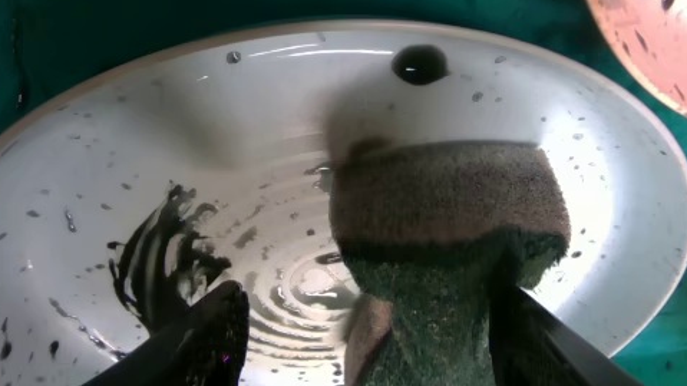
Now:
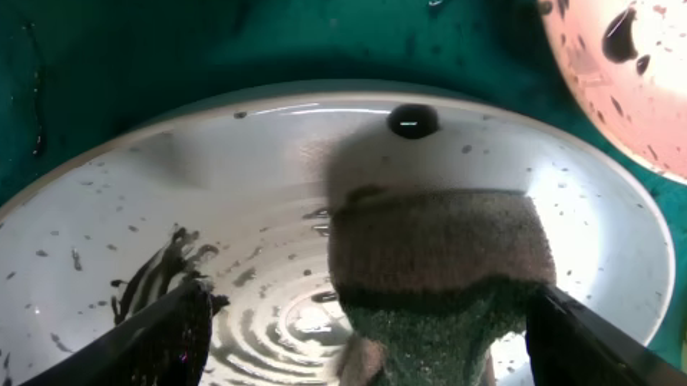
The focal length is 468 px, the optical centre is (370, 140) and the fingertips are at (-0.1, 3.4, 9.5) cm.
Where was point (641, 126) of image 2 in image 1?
[667, 65]
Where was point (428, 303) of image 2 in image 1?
[434, 255]
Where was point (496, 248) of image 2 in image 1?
[507, 200]
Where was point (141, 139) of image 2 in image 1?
[128, 84]
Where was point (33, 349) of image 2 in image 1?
[32, 314]
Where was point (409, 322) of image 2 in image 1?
[414, 275]
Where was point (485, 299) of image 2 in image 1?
[496, 249]
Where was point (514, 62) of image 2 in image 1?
out of view
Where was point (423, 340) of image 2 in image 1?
[430, 294]
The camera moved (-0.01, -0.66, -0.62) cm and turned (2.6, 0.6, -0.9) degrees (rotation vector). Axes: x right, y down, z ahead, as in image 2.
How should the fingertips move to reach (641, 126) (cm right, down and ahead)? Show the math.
In image 1: (667, 65)
Lens distortion: small
With the camera's turn undone = (667, 65) rotated by (-2.6, -0.6, 0.9) degrees = (659, 92)
Disparity in y = 92 - 126 = -34 px
Pixels from centre = 92 - 140 = -48 px
Depth = (focal length * move down - pixels from centre * move ahead) / disparity = (468 * (-0.66) - (-48) * (-0.62)) / (-34) = (-308.88 - 29.76) / (-34) = -338.64 / (-34) = 10.0 cm
Right of the camera = (x - centre x) * depth / focal length = (641 - 370) * 10.0 / 468 = 5.8 cm
Down from the camera = (y - centre y) * depth / focal length = (126 - 140) * 10.0 / 468 = -0.3 cm
Offset = (right, down, depth) - fingertips = (5.8, -0.3, 10.0) - (-0.1, 3.4, 9.5) = (5.9, -3.7, 0.5) cm
Would the fingertips close on that exact spot? no
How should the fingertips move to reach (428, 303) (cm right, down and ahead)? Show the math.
In image 1: (434, 255)
Lens distortion: small
With the camera's turn undone = (434, 255) rotated by (-2.6, -0.6, 0.9) degrees = (428, 279)
Disparity in y = 279 - 303 = -24 px
Pixels from centre = 279 - 140 = 139 px
Depth = (focal length * move down - pixels from centre * move ahead) / disparity = (468 * (-0.66) - 139 * (-0.62)) / (-24) = (-308.88 - (-86.18)) / (-24) = -222.7 / (-24) = 9.3 cm
Right of the camera = (x - centre x) * depth / focal length = (428 - 370) * 9.3 / 468 = 1.2 cm
Down from the camera = (y - centre y) * depth / focal length = (303 - 140) * 9.3 / 468 = 3.2 cm
Offset = (right, down, depth) - fingertips = (1.2, 3.2, 9.3) - (-0.1, 3.4, 9.5) = (1.3, -0.2, -0.2) cm
Would the fingertips close on that exact spot? yes
